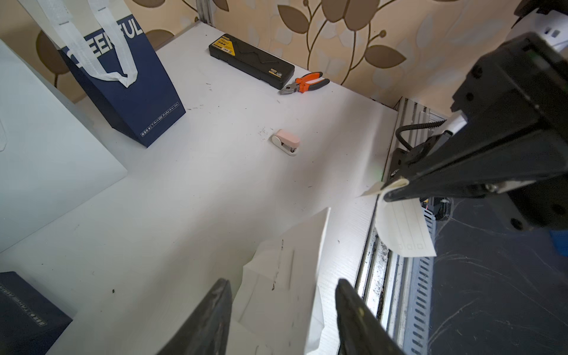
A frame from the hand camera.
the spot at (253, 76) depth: 0.566m
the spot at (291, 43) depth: 0.659m
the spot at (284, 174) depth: 0.432m
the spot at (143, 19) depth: 0.536m
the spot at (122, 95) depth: 0.342m
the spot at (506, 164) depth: 0.111m
